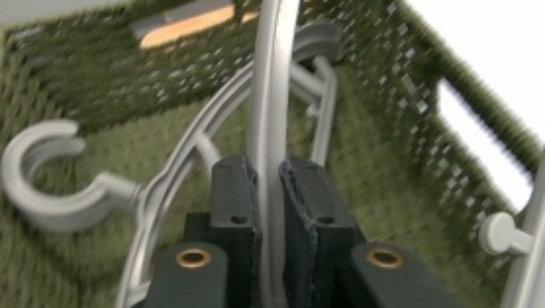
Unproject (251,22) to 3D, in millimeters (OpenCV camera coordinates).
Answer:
(-18, -107, 352)

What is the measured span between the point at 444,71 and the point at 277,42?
16.1cm

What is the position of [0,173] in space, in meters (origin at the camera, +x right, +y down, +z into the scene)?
(-0.147, 0.010, 0.215)

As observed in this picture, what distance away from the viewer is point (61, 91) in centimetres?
33.1

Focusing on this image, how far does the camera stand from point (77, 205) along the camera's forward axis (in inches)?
9.00

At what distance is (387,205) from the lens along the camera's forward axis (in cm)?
30.8

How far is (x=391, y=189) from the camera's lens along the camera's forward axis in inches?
12.35

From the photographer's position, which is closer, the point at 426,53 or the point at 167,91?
the point at 426,53

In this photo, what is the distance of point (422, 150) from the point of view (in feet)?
0.959

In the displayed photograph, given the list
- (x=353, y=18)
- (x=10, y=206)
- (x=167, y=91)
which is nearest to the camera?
(x=10, y=206)

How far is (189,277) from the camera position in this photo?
0.065 metres

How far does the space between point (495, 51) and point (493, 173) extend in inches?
7.93

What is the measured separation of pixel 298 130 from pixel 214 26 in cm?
10.9

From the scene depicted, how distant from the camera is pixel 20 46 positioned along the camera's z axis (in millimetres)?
292

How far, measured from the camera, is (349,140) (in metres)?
0.342

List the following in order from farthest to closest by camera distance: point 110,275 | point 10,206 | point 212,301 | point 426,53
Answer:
point 110,275
point 426,53
point 10,206
point 212,301

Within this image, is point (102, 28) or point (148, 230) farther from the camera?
point (102, 28)

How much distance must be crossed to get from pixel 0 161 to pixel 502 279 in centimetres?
28.6

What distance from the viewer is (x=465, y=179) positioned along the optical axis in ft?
0.830

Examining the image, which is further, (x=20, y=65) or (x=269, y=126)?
(x=20, y=65)

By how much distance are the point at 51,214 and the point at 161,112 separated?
17.1 centimetres

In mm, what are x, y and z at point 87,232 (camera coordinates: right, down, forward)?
(-141, 60, 308)

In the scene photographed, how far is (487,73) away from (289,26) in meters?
0.331
